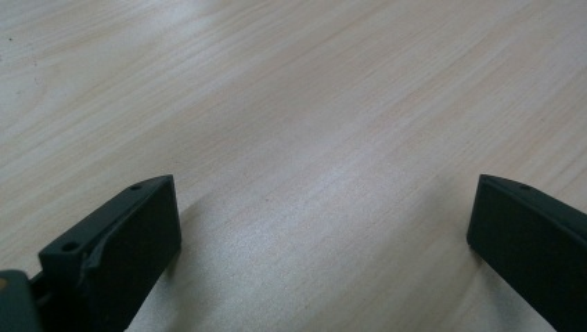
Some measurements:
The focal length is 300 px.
The distance from the camera to the point at column 25, row 32 is 14 centimeters.
Of the point at column 363, row 194 and the point at column 547, row 38, the camera is closer to the point at column 363, row 194.
From where the picture was taken, the point at column 125, row 68 is about 14 centimeters away.
Measured in 3D, the distance from the point at column 515, row 122 to the point at column 25, row 32 is 23 centimeters.
The distance between the lens and the point at column 558, row 177 is 11 centimeters.
The direct distance between the point at column 558, row 177 and the point at column 247, row 230 works out to 12 centimeters.
The point at column 515, row 122 has a depth from the camera of 12 centimeters.
